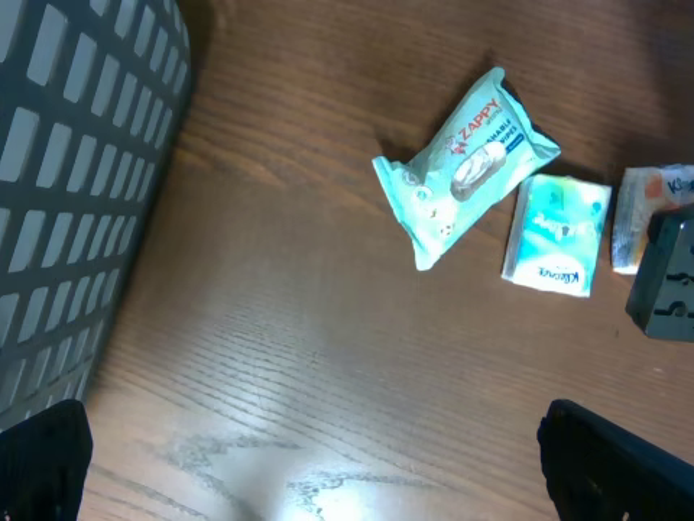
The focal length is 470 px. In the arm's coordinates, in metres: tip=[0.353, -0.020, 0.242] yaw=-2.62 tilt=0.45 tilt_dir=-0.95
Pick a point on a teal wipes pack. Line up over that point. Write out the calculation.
Teal wipes pack: pixel (487, 151)
Going straight down, the gripper lands at: (325, 305)
Offset right in the picture ~ 0.102 m
Offset up in the picture ~ 0.103 m
Picture right, in the arm's axes = (cos(yaw), sin(yaw)) = (cos(-2.62), sin(-2.62)) = (-0.867, -0.498)
Picture up, in the arm's axes = (-sin(yaw), cos(yaw)) = (0.498, -0.867)
Move = offset right * picture right + offset up * picture up = 0.102 * (-0.867, -0.498) + 0.103 * (0.498, -0.867) = (-0.037, -0.140) m
New position = tip + move = (0.353, -0.020) + (-0.037, -0.140) = (0.316, -0.160) m
Length of the move = sqrt((-0.037)**2 + (-0.140)**2) = 0.145 m
Lined up already (within 0.02 m)? 0.145 >= 0.02, so no
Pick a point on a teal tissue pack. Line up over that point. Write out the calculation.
Teal tissue pack: pixel (561, 207)
Going straight down, the gripper lands at: (325, 305)
Offset right in the picture ~ 0.153 m
Offset up in the picture ~ 0.069 m
Picture right, in the arm's axes = (cos(yaw), sin(yaw)) = (cos(-2.62), sin(-2.62)) = (-0.867, -0.498)
Picture up, in the arm's axes = (-sin(yaw), cos(yaw)) = (0.498, -0.867)
Move = offset right * picture right + offset up * picture up = 0.153 * (-0.867, -0.498) + 0.069 * (0.498, -0.867) = (-0.098, -0.136) m
New position = tip + move = (0.353, -0.020) + (-0.098, -0.136) = (0.255, -0.156) m
Length of the move = sqrt((-0.098)**2 + (-0.136)**2) = 0.168 m
Lined up already (within 0.02 m)? 0.168 >= 0.02, so no
